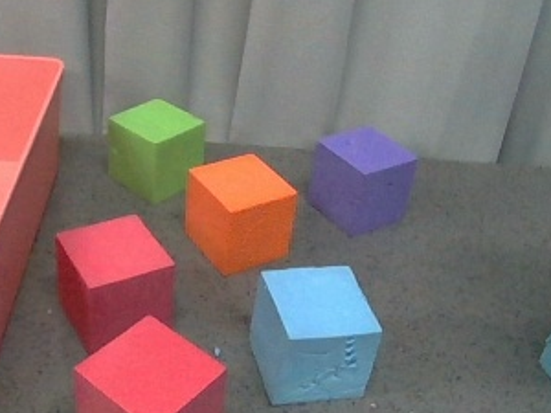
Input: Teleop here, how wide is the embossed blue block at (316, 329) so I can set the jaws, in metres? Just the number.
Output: 0.08
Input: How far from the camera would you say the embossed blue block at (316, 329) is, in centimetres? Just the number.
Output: 42
